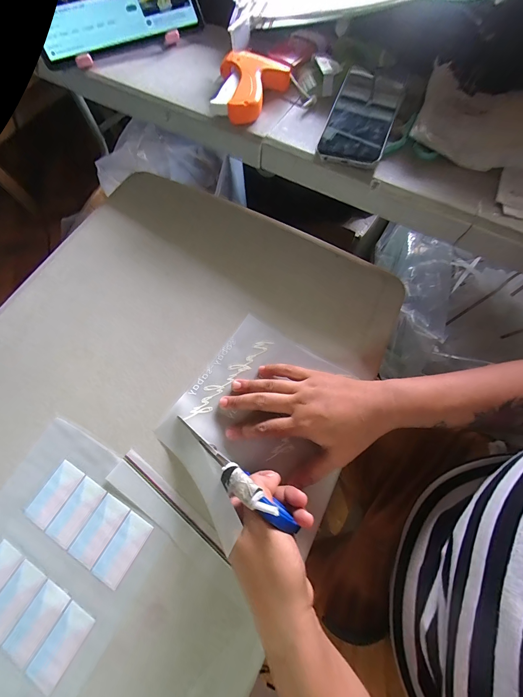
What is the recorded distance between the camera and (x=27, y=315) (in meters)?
0.364

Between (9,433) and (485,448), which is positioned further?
(485,448)

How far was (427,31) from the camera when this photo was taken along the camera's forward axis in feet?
1.243

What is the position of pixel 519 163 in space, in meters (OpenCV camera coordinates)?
(0.300, -0.215, 0.332)

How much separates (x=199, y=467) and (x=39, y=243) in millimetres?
1253

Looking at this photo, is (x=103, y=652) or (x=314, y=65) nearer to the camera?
(x=103, y=652)

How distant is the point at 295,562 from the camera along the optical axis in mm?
205

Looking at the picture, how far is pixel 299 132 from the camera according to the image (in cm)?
36.5

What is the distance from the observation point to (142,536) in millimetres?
286

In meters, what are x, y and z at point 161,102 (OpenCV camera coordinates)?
(-0.137, -0.339, 0.393)

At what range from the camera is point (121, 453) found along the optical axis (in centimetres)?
31.3

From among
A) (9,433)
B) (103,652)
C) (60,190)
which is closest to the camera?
(103,652)

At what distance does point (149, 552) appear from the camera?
11.10 inches

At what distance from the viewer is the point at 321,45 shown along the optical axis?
38.9 cm

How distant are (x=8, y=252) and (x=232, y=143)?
1.176 metres

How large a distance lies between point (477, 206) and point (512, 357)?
33.7cm

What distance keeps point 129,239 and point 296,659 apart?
466 mm

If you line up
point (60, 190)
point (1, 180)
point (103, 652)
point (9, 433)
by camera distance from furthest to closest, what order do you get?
point (60, 190) > point (1, 180) > point (9, 433) > point (103, 652)

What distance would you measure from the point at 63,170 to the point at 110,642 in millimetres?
1622

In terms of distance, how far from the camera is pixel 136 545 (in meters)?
0.284

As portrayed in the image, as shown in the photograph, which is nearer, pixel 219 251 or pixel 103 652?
pixel 103 652

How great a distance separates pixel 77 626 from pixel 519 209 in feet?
2.022

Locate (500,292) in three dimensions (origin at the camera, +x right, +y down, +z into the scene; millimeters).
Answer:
(430, -102, 513)
